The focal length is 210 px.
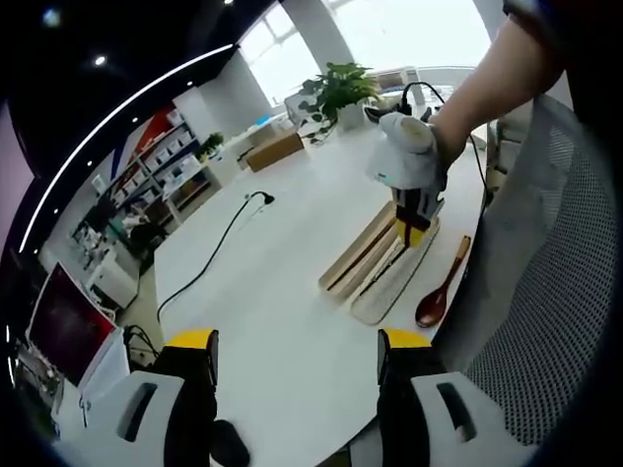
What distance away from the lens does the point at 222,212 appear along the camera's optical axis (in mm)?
831

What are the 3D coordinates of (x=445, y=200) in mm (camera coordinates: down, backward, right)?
(-72, -382, 290)

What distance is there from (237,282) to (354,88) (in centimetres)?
96.6

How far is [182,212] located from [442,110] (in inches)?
180.51

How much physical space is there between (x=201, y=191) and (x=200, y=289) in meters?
4.280

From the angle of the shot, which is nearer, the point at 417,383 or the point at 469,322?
the point at 417,383

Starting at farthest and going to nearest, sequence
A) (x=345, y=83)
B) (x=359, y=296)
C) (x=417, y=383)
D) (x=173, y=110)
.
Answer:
1. (x=173, y=110)
2. (x=345, y=83)
3. (x=359, y=296)
4. (x=417, y=383)

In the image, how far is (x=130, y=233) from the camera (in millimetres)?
2769

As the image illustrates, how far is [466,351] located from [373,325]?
0.148 metres

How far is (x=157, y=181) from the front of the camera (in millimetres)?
3712

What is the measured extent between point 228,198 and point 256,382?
2.761ft

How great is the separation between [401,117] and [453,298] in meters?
0.252

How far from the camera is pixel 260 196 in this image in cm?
76.5

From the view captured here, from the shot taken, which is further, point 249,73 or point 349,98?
point 249,73

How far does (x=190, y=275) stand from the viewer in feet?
1.900

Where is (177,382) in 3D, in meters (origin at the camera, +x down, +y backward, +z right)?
(0.055, -0.050, -0.049)

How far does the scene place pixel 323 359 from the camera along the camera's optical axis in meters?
0.265

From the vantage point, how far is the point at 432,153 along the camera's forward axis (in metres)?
0.163

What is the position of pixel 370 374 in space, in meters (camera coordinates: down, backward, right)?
(0.187, -0.222, 0.079)

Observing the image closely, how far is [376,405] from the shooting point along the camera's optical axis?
0.186m

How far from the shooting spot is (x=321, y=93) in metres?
0.870

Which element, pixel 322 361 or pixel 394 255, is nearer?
pixel 322 361

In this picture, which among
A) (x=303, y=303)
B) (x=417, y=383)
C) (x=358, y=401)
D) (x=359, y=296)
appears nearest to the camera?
(x=417, y=383)
